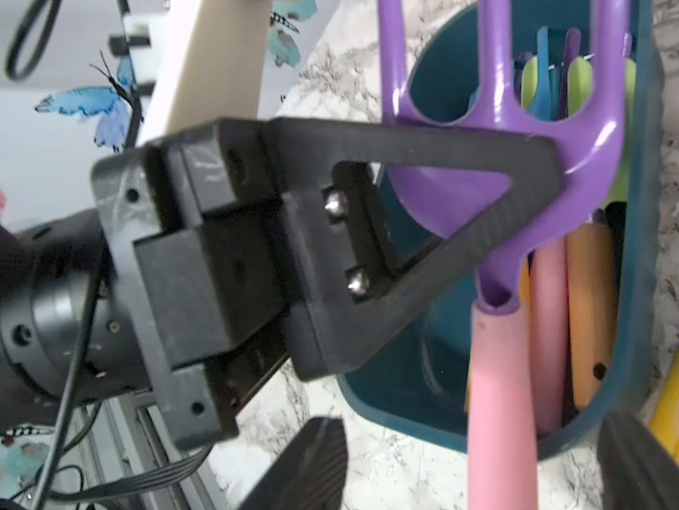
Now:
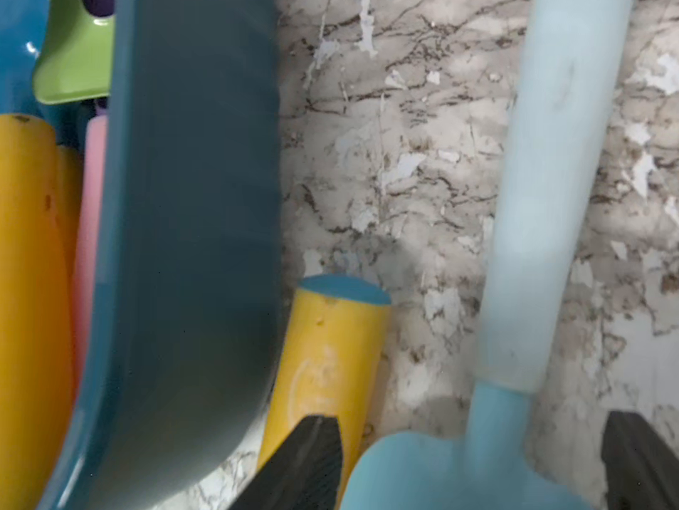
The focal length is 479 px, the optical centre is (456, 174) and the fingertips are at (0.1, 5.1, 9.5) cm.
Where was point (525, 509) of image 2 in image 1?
out of view
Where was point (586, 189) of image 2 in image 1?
out of view
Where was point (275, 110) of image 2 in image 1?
[657, 228]
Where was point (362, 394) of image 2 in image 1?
out of view
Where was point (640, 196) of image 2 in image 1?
out of view
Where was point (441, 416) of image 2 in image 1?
out of view
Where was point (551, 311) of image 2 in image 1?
out of view
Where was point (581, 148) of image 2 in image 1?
out of view
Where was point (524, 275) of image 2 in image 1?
out of view
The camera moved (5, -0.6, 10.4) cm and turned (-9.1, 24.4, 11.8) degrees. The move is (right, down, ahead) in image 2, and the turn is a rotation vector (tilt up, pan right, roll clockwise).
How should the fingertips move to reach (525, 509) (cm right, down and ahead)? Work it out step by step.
In image 1: out of view, so can't triangulate
Depth by eye ≈ 10.5 cm
Right of the camera ≈ 1.5 cm
Down from the camera ≈ 6.9 cm
Offset = (right, down, depth) - fingertips = (1.5, 6.9, 10.5) - (0.1, 5.1, 9.5) = (1.4, 1.8, 1.0) cm
Between the fingers? no
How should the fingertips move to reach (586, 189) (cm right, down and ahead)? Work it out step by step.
In image 1: out of view, so can't triangulate
Depth by eye ≈ 11.1 cm
Right of the camera = (x - centre x) · depth / focal length = (586 - 456) · 11.1 / 479 = 3.0 cm
Down from the camera = (y - centre y) · depth / focal length = (189 - 174) · 11.1 / 479 = 0.3 cm
Offset = (right, down, depth) - fingertips = (3.0, 0.3, 11.1) - (0.1, 5.1, 9.5) = (2.9, -4.8, 1.6) cm
Between the fingers? no
